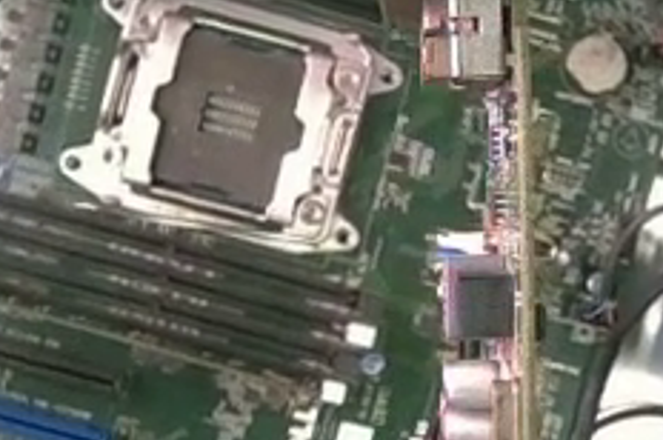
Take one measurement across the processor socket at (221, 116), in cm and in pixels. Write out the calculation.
Physical span ≈ 8.4 cm
Opposite edges: (106, 86), (349, 151)
Span in pixels = sqrt((349 - 106)^2 + (151 - 86)^2) = 252 px
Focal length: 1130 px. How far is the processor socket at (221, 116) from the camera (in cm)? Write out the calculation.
Depth = focal length * physical span / span in pixels = 1130 * 8.4 / 252 = 37.7 cm
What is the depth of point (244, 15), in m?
0.377
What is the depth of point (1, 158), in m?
0.377
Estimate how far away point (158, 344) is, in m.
0.378
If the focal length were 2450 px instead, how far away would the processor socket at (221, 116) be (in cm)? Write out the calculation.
Depth = focal length * physical span / span in pixels = 2450 * 8.4 / 252 = 81.7 cm
